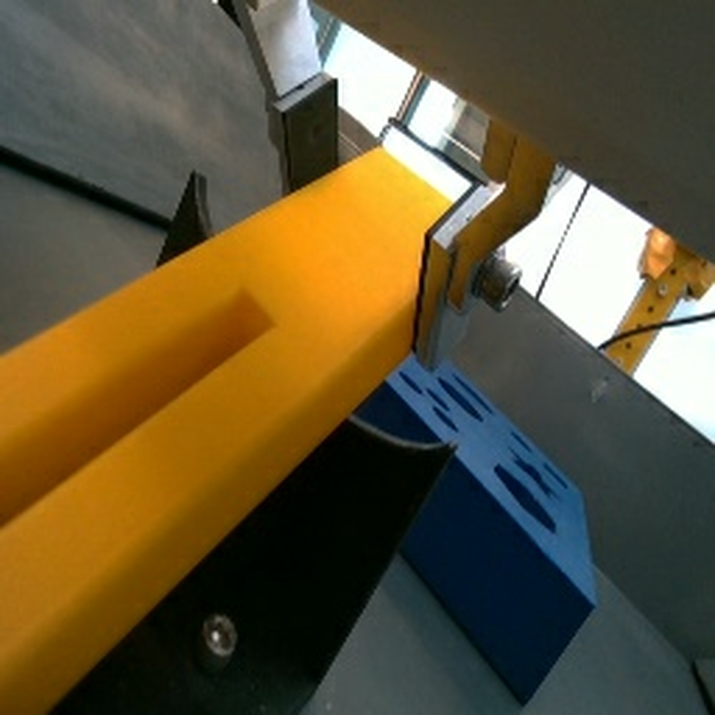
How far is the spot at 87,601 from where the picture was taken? 7.2 cm
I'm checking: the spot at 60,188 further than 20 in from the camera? no
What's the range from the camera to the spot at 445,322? 11.8 cm
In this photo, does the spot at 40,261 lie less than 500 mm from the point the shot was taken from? yes
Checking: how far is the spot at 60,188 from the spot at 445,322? 28.4 cm
